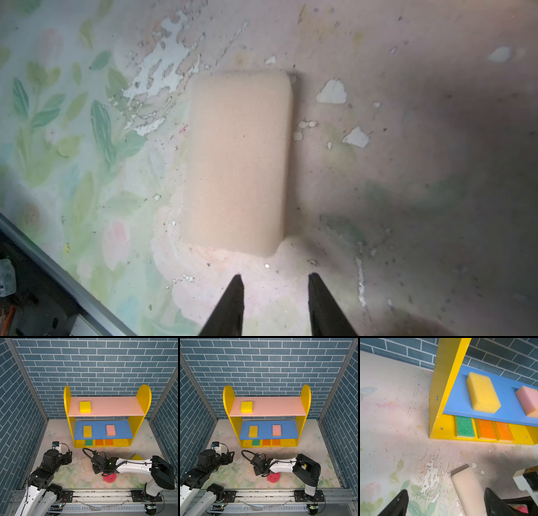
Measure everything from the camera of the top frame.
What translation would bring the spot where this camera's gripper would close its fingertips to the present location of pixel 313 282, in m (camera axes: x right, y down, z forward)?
(0.019, -0.005, -0.008)

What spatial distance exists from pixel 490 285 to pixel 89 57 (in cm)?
37.3

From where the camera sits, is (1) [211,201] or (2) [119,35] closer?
(1) [211,201]

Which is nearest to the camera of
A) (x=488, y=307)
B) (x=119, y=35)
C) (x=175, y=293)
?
(x=488, y=307)

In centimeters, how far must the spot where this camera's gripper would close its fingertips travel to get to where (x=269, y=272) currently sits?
5.5

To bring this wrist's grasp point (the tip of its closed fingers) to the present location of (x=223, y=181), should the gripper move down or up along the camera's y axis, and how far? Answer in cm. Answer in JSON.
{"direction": "up", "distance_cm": 4.7}

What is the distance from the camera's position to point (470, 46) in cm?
12.1

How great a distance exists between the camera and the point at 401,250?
0.13 metres

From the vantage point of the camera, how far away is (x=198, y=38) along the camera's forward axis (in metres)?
0.16

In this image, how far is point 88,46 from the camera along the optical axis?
0.19 meters

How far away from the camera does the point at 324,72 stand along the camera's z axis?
140 mm

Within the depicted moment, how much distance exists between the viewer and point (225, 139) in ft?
0.45

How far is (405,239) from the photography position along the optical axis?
0.415 feet

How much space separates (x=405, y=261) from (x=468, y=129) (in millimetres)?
89

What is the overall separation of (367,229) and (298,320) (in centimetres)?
8.1

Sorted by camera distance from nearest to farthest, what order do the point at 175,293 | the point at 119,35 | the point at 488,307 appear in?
the point at 488,307, the point at 175,293, the point at 119,35

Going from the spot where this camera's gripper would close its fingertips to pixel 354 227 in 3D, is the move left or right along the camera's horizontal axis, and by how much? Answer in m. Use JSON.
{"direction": "right", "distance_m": 0.058}

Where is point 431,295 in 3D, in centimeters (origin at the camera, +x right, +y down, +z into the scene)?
(10.2, 7.3, 12.2)

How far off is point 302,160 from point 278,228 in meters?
0.05

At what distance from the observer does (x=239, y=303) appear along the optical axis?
0.266ft

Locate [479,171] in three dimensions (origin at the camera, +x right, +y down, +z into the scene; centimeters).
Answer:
(12.8, -0.3, 11.8)

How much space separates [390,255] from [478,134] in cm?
9.0

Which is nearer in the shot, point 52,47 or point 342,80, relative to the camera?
point 342,80

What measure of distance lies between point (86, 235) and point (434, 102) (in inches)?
12.36

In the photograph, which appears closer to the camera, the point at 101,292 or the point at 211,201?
the point at 211,201

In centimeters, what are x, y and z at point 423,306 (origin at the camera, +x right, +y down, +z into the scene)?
(9.8, 8.0, 12.3)

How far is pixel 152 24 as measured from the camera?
6.91 inches
